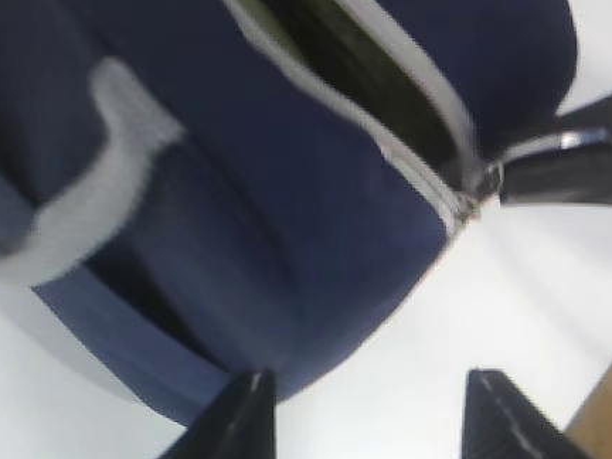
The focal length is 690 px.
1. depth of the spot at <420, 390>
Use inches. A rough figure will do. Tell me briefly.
The spot at <420, 390> sits 15 inches from the camera.
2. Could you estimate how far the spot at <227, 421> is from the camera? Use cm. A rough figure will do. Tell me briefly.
Relative to the camera, the spot at <227, 421> sits at a depth of 10 centimetres.
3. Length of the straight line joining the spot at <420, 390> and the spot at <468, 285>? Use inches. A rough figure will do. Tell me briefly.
The 3D distance between the spot at <420, 390> and the spot at <468, 285> comes to 3 inches.
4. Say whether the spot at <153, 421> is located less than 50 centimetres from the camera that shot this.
yes
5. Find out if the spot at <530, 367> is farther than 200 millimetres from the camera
yes
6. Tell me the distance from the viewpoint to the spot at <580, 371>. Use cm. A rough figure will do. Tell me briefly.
Seen from the camera, the spot at <580, 371> lies at a depth of 43 centimetres.
